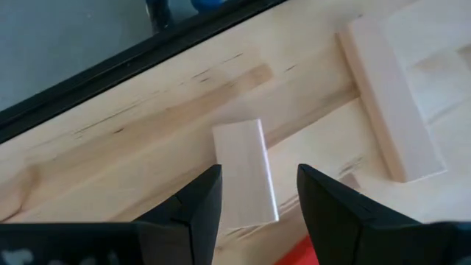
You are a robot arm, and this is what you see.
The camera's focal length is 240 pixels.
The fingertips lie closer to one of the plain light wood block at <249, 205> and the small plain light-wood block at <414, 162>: the plain light wood block.
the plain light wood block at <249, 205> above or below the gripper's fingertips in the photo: Below.
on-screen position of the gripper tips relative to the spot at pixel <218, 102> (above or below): Below.
